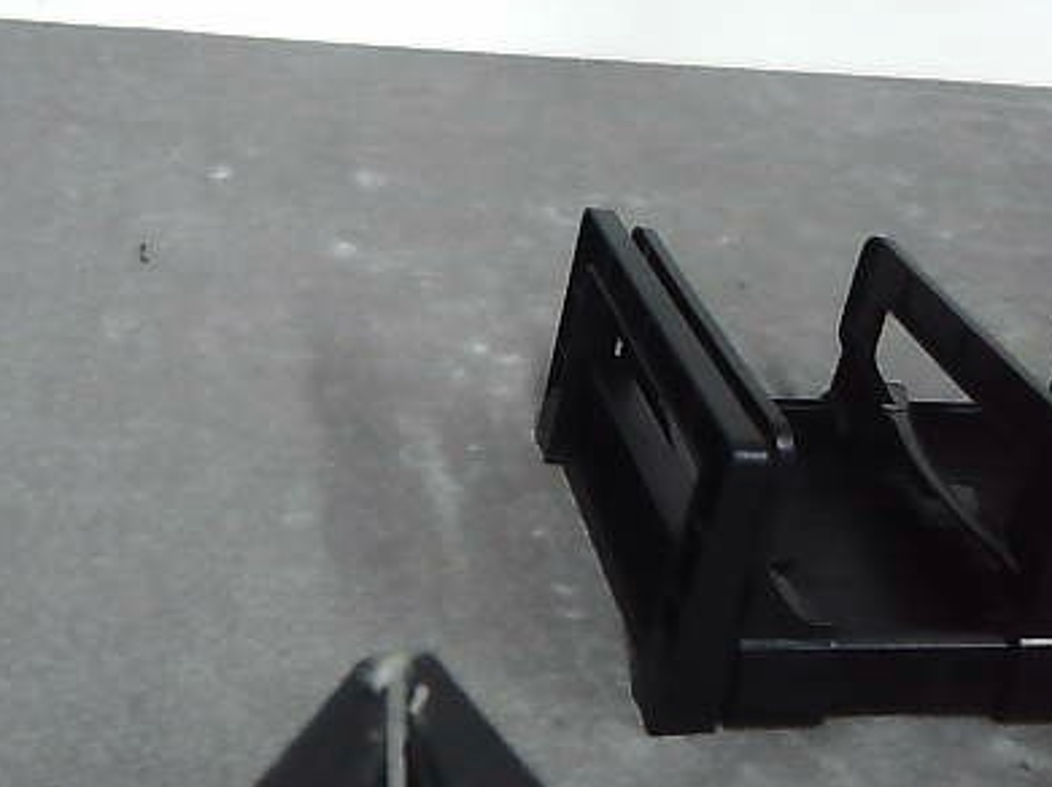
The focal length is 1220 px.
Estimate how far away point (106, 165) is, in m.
0.53
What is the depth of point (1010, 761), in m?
0.29
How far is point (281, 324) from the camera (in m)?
0.43
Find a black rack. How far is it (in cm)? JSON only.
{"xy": [1015, 551], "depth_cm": 29.0}
